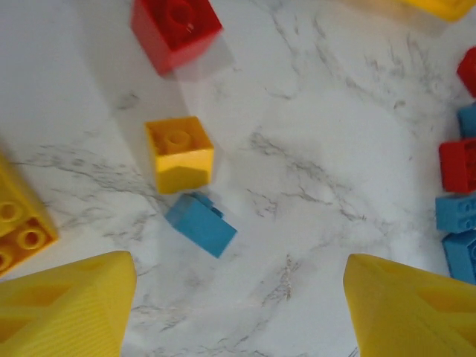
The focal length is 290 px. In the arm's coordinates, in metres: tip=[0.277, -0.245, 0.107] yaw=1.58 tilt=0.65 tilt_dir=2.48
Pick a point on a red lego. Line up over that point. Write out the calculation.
Red lego: pixel (174, 30)
Going straight down, the gripper lands at: (188, 230)
Offset right in the image: about -0.009 m
Offset up in the image: about 0.099 m
Image right, in the arm's axes = (cos(yaw), sin(yaw)) = (cos(1.58), sin(1.58)) = (-0.009, 1.000)
Image up, in the arm's axes = (-sin(yaw), cos(yaw)) = (-1.000, -0.009)
Move = offset right * image right + offset up * image up = -0.009 * (-0.009, 1.000) + 0.099 * (-1.000, -0.009) = (-0.099, -0.010) m
New position = tip + move = (0.277, -0.245) + (-0.099, -0.010) = (0.178, -0.255) m
Distance to move = sqrt((-0.099)^2 + (-0.010)^2) = 0.100 m
Lined up to begin with (within 0.02 m)? 0.100 >= 0.02, so no
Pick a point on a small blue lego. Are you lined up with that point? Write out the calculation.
Small blue lego: pixel (194, 216)
Going straight down, the gripper lands at: (188, 230)
Offset right in the image: about 0.003 m
Offset up in the image: about 0.007 m
Image right, in the arm's axes = (cos(yaw), sin(yaw)) = (cos(1.58), sin(1.58)) = (-0.009, 1.000)
Image up, in the arm's axes = (-sin(yaw), cos(yaw)) = (-1.000, -0.009)
Move = offset right * image right + offset up * image up = 0.003 * (-0.009, 1.000) + 0.007 * (-1.000, -0.009) = (-0.007, 0.003) m
New position = tip + move = (0.277, -0.245) + (-0.007, 0.003) = (0.270, -0.242) m
Distance to move = sqrt((-0.007)^2 + 0.003^2) = 0.008 m
Lined up (within 0.02 m)? 0.008 < 0.02, so yes
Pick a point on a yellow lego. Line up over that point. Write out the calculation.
Yellow lego: pixel (181, 148)
Going straight down, the gripper lands at: (188, 230)
Offset right in the image: about -0.003 m
Offset up in the image: about 0.043 m
Image right, in the arm's axes = (cos(yaw), sin(yaw)) = (cos(1.58), sin(1.58)) = (-0.009, 1.000)
Image up, in the arm's axes = (-sin(yaw), cos(yaw)) = (-1.000, -0.009)
Move = offset right * image right + offset up * image up = -0.003 * (-0.009, 1.000) + 0.043 * (-1.000, -0.009) = (-0.043, -0.003) m
New position = tip + move = (0.277, -0.245) + (-0.043, -0.003) = (0.234, -0.248) m
Distance to move = sqrt((-0.043)^2 + (-0.003)^2) = 0.043 m
Lined up to begin with (within 0.02 m)? 0.043 >= 0.02, so no
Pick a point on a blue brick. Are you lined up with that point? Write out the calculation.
Blue brick: pixel (460, 245)
Going straight down, the gripper lands at: (188, 230)
Offset right in the image: about 0.260 m
Offset up in the image: about -0.037 m
Image right, in the arm's axes = (cos(yaw), sin(yaw)) = (cos(1.58), sin(1.58)) = (-0.009, 1.000)
Image up, in the arm's axes = (-sin(yaw), cos(yaw)) = (-1.000, -0.009)
Move = offset right * image right + offset up * image up = 0.260 * (-0.009, 1.000) + (-0.037) * (-1.000, -0.009) = (0.035, 0.260) m
New position = tip + move = (0.277, -0.245) + (0.035, 0.260) = (0.312, 0.015) m
Distance to move = sqrt(0.035^2 + 0.260^2) = 0.262 m
Lined up (within 0.02 m)? 0.262 >= 0.02, so no
